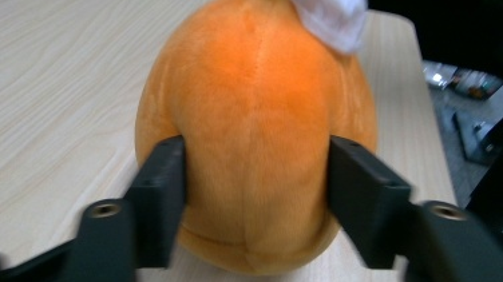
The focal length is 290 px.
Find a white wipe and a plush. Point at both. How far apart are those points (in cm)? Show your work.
White wipe: at (329, 0), depth: about 10.2 cm
Plush: at (252, 90), depth: about 8.6 cm
Gap in the image plane: about 4.5 cm
Depth gap = 10.2 - 8.6 = 1.6 cm
Total distance = sqrt(gap in the image plane^2 + depth gap^2) = sqrt(4.5^2 + 1.6^2) = 4.8 cm
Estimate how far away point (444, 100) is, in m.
1.414
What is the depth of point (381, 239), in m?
0.074
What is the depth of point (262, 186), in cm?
8.7
